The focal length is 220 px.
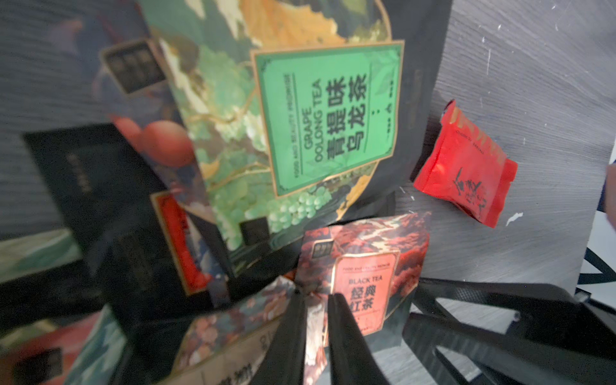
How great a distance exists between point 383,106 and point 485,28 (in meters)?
0.140

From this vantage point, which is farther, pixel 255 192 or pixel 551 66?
pixel 551 66

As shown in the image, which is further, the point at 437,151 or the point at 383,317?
the point at 437,151

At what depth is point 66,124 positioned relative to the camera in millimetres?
67

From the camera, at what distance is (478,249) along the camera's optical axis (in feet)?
0.646

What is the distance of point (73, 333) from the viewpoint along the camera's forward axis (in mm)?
65

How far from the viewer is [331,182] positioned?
0.074 m

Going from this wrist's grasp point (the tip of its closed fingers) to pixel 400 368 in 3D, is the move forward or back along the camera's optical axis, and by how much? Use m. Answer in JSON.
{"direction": "forward", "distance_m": 0.077}

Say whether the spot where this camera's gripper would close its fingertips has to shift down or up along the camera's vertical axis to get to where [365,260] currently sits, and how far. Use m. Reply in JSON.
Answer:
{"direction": "up", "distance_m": 0.021}

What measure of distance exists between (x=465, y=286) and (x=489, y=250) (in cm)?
11.7

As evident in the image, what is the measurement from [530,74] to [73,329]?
32.0cm

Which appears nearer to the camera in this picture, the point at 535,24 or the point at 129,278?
the point at 129,278

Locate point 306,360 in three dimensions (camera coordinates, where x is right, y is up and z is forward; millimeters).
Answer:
(-2, -68, 90)

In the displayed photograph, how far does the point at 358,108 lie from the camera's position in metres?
0.073

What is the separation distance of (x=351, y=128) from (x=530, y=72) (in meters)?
0.223

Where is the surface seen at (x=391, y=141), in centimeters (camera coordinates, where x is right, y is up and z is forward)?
(3.2, 1.7, 8.7)

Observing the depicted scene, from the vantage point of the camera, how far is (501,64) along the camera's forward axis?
16.5 cm

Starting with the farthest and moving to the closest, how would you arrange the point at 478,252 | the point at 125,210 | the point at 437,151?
1. the point at 478,252
2. the point at 437,151
3. the point at 125,210

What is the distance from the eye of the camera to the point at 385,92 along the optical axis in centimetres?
7.9

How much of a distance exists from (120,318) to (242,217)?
4.9 cm

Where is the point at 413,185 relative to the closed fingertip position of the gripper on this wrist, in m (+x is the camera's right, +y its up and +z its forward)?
(0.067, 0.051, 0.047)

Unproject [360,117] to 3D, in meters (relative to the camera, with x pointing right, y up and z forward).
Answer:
(0.017, 0.022, 0.074)

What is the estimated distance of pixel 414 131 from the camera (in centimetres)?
9.2

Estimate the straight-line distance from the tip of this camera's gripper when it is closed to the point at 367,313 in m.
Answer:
0.028

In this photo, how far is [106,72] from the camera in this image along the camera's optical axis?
5.3 centimetres

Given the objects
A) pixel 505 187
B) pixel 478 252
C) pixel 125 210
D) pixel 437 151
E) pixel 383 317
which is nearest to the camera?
pixel 125 210

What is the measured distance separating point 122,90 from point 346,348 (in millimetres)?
90
